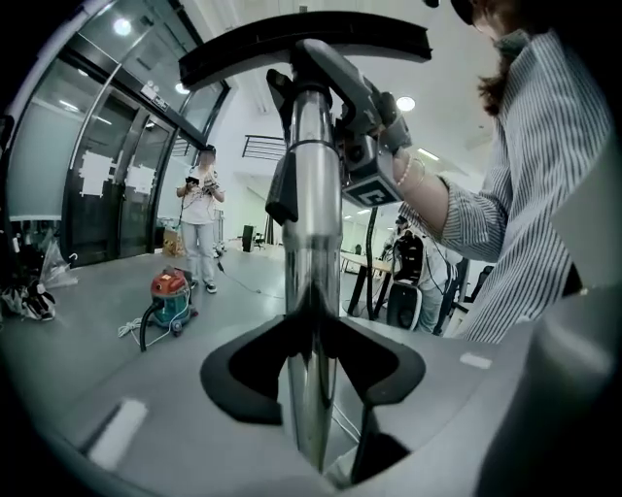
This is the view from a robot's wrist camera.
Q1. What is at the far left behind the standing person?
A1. Glass doors

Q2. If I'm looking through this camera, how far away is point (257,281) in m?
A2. 2.38

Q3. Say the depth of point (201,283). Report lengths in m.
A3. 1.71

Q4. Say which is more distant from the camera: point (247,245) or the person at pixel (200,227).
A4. point (247,245)

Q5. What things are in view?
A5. People, metal tube, black gripper jaws, vacuum cleaner, glass doors, ceiling lights

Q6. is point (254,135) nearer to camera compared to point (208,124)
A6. no

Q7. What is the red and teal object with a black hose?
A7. A vacuum cleaner

